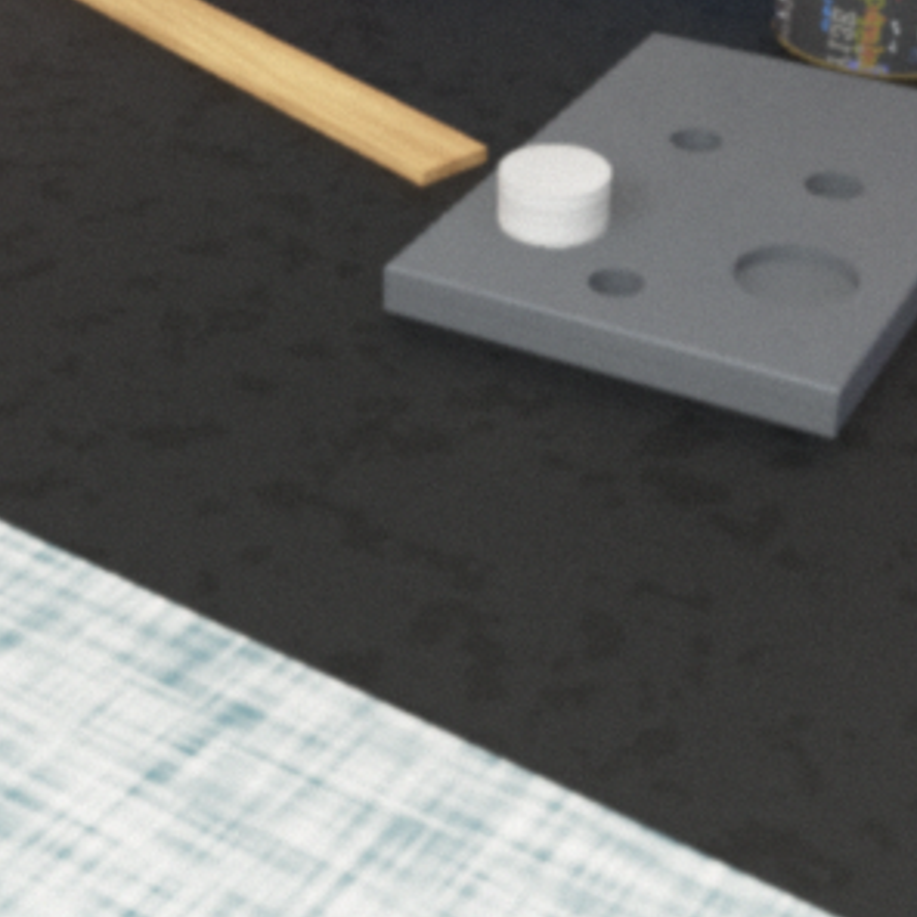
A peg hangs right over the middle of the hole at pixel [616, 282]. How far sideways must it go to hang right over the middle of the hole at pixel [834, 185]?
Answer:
around 6.1 cm
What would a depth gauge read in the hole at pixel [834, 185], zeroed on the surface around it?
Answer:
around 0.5 cm
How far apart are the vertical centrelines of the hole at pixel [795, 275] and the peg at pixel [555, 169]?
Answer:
around 4.9 cm
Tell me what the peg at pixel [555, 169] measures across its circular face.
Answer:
around 2.1 cm
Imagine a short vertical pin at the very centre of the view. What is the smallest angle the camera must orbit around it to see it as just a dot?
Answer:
around 55°
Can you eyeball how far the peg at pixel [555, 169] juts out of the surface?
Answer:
around 1.1 cm
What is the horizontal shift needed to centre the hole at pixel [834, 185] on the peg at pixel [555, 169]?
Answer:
around 5.9 cm
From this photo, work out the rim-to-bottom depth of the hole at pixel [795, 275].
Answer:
around 0.4 cm
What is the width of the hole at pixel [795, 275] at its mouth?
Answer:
around 2.4 cm
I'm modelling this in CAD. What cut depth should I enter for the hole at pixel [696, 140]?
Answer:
around 0.5 cm
